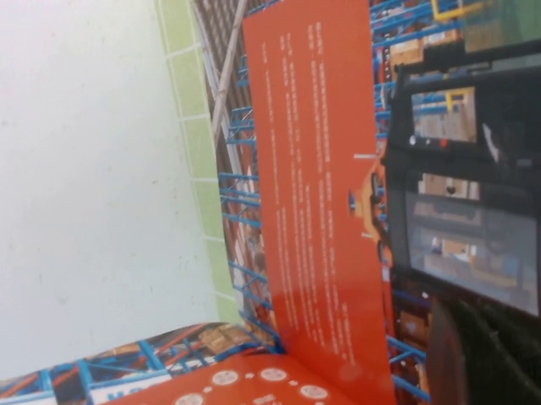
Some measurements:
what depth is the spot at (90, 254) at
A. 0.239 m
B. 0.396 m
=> B
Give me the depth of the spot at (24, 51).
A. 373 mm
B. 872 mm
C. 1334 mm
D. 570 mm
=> A
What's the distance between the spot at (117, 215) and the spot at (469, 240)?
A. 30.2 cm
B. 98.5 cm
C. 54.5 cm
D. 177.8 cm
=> A
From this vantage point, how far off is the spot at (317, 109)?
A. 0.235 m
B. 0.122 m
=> A
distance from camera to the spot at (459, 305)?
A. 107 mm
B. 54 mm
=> A
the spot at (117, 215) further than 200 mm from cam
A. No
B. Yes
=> B
